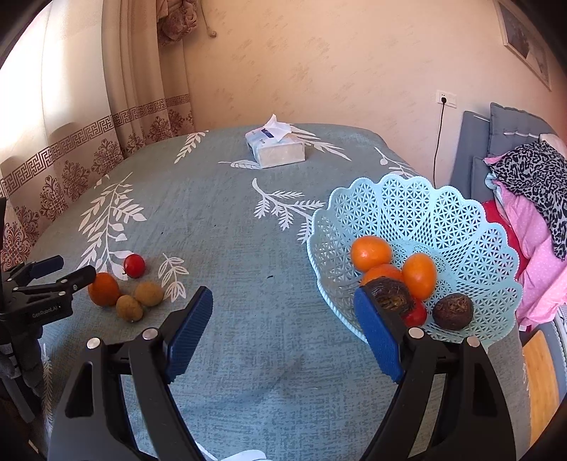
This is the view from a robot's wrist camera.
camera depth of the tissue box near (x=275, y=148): 378 mm
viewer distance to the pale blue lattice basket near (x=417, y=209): 227 mm
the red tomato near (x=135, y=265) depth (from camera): 207 mm
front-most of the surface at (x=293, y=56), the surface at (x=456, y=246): the surface at (x=456, y=246)
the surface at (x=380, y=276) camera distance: 146 mm
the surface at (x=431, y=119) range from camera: 971 mm
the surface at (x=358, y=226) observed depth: 228 mm
